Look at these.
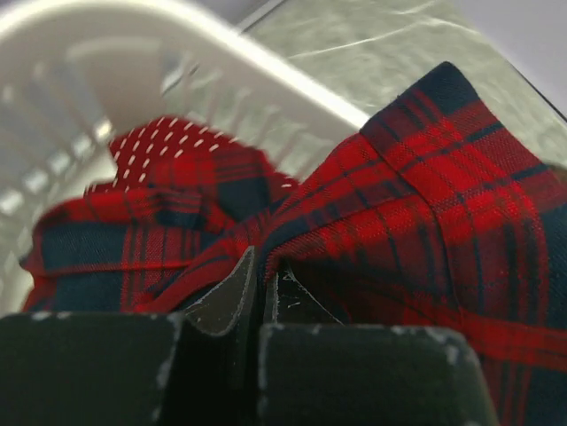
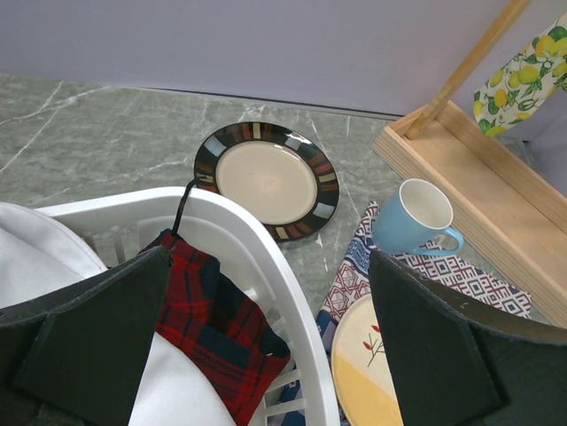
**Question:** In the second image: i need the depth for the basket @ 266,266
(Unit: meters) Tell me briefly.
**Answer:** The range from the camera to the basket @ 266,266 is 0.312m.

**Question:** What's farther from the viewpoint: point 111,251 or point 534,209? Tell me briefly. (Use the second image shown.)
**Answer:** Measured from the camera, the farther of point 111,251 and point 534,209 is point 534,209.

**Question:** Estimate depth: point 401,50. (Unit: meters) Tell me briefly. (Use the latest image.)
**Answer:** Along the camera's viewing axis, point 401,50 is 0.628m out.

